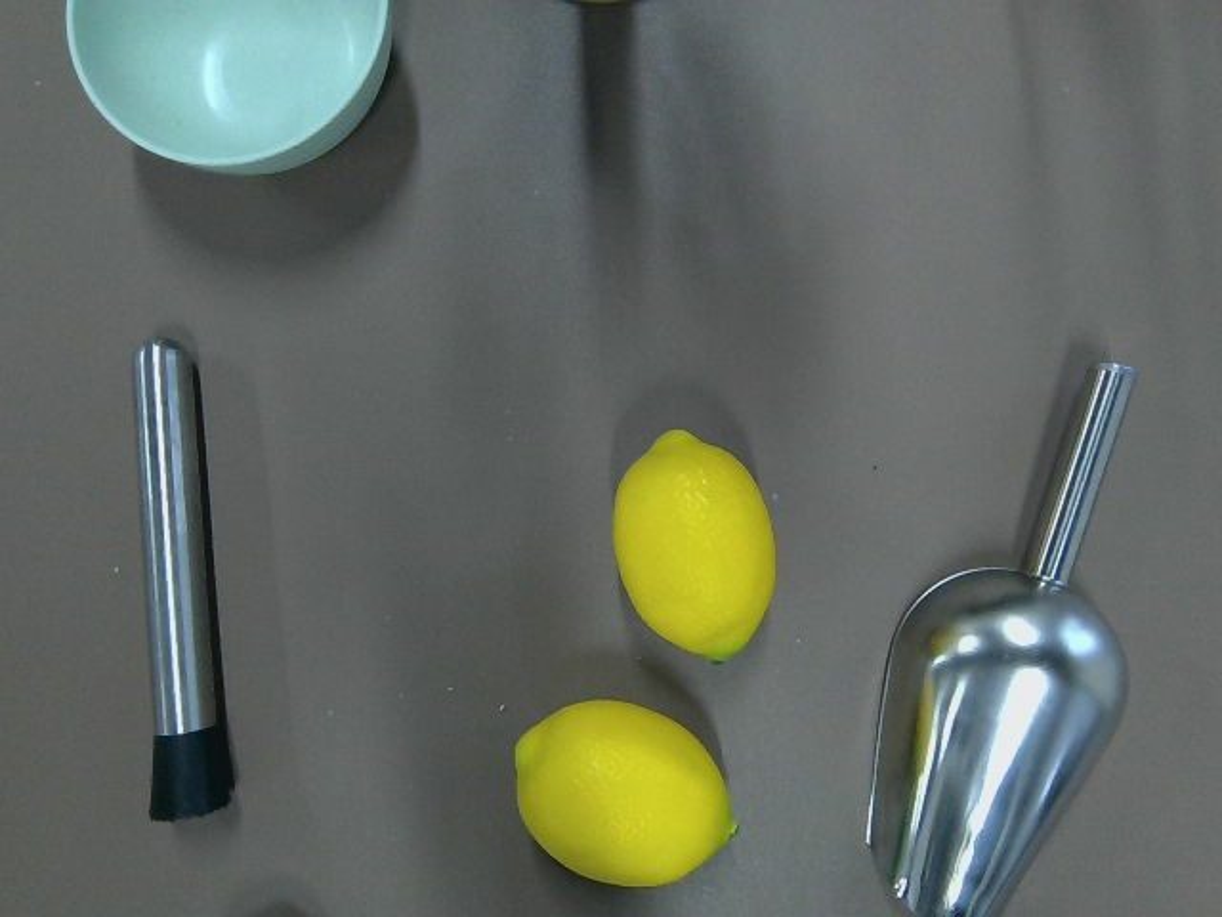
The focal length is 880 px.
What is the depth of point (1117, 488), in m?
0.384
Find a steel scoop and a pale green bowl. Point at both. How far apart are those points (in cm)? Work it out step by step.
Steel scoop: at (1003, 686), depth ≈ 35.8 cm
Pale green bowl: at (249, 86), depth ≈ 40.8 cm
Gap across the image ≈ 42.0 cm
Depth gap = 40.8 - 35.8 = 5.0 cm
Straight-line distance = √(gap across the image² + depth gap²) = √(42.0² + 5.0²) = 42.3 cm
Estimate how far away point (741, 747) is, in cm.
38.5
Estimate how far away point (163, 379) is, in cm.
38.9
